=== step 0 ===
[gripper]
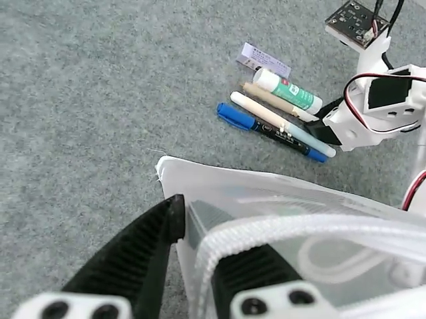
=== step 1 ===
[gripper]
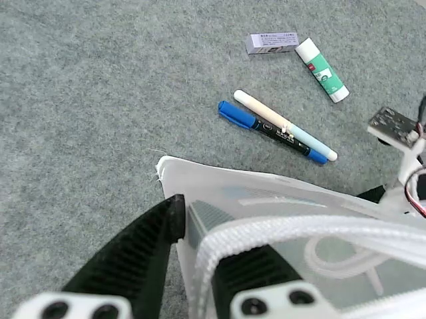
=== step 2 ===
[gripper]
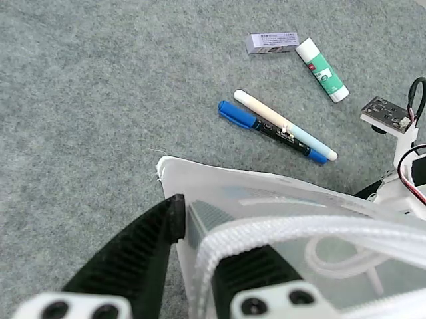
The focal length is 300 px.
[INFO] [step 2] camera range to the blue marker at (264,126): 30.1 centimeters
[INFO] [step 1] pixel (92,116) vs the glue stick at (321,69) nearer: Pixel (92,116)
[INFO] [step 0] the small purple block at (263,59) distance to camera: 31.0 centimeters
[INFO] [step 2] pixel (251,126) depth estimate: 29.7 centimeters
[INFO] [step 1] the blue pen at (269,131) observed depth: 30.3 centimeters
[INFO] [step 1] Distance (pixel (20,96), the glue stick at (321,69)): 28.8 centimeters
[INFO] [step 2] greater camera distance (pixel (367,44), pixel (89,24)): Pixel (367,44)
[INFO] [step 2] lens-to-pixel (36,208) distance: 23.6 centimeters
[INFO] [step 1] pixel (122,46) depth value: 26.6 centimeters
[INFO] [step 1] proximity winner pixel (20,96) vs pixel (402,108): Pixel (20,96)
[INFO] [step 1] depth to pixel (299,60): 32.6 centimeters
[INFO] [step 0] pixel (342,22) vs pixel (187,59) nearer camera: Pixel (342,22)
